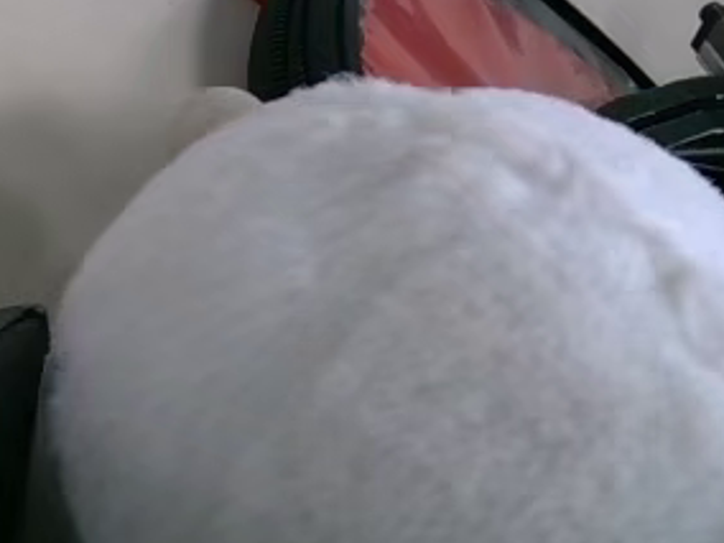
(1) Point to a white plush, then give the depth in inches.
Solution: (x=467, y=442), 2.8 in
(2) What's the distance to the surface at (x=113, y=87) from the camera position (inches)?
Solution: 5.9 in
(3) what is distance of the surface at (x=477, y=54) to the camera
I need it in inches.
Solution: 8.6 in
